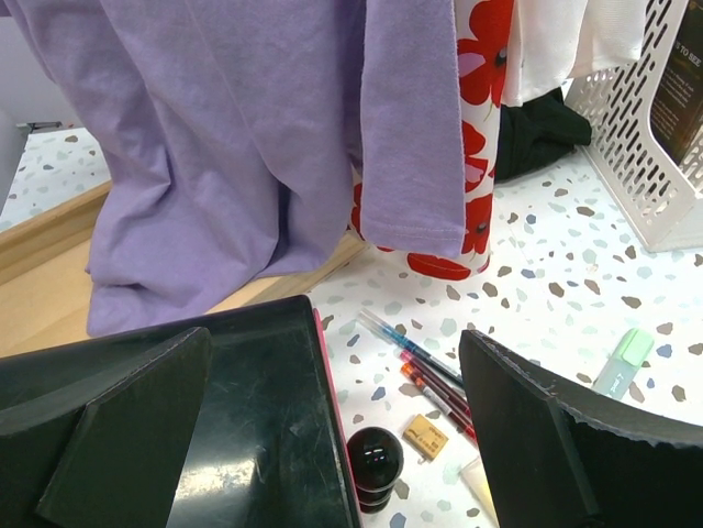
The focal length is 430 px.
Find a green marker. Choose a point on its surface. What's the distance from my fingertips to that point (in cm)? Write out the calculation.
Where the fingertips would meet: at (334, 338), depth ≈ 14.8 cm
Green marker: at (616, 376), depth ≈ 39.3 cm
Ahead = object depth − fingertip depth = 39.3 − 14.8 = 24.5 cm
Right of the fingertips ≈ 24.7 cm
Down from the fingertips ≈ 7.7 cm
Distance = √(ahead² + right² + down²) = √(24.5² + 24.7² + 7.7²) = 35.6 cm
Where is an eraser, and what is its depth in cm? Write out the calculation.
Location: (421, 433)
Edge pixels: (410, 423), (440, 450)
Size in the image = √((440 − 410)² + (450 − 423)²) = 40 px
Physical size ≈ 3.2 cm
Depth = focal length × physical size ÷ size in the image = 430 × 3.2 ÷ 40 = 34.4 cm
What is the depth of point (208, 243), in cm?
41.0
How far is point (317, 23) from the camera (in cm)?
21.6
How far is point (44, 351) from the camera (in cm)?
22.1
